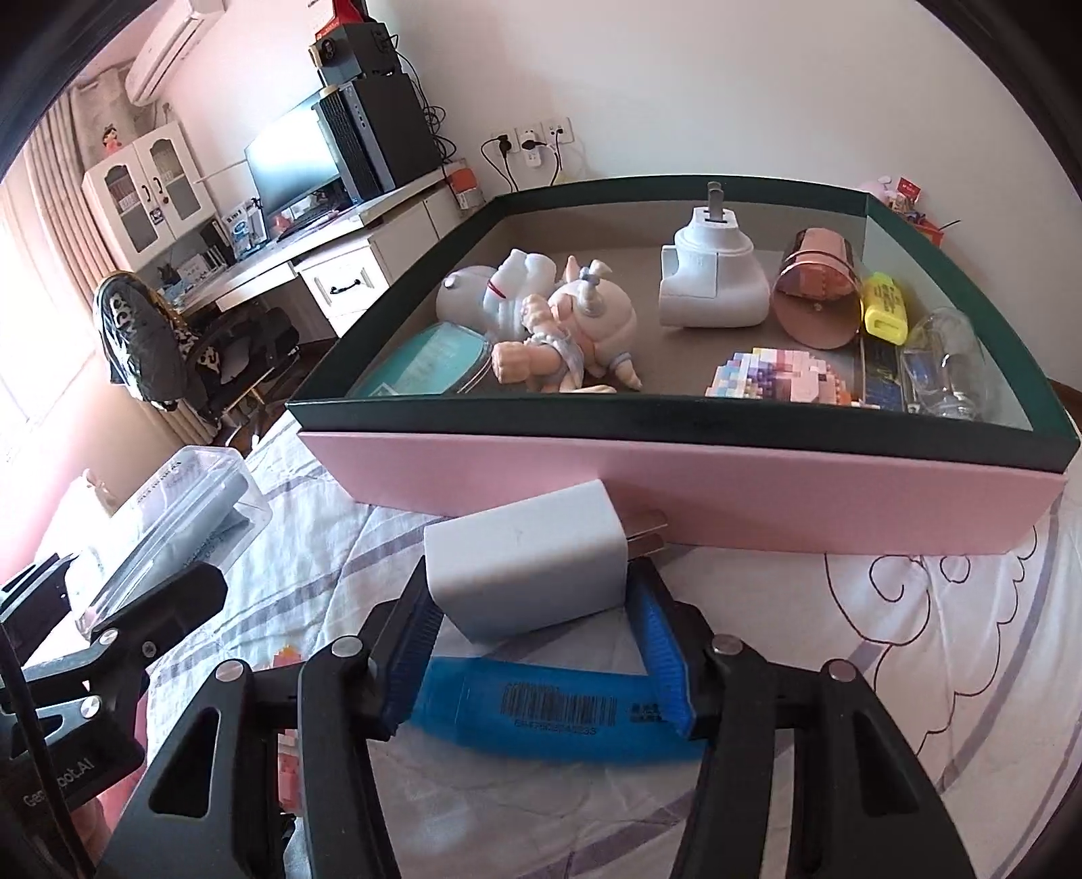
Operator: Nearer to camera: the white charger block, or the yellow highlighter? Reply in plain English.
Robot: The closer one is the white charger block.
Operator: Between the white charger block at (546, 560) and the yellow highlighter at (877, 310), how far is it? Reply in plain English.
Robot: Roughly 16.8 centimetres.
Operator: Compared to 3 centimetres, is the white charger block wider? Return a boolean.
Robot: True
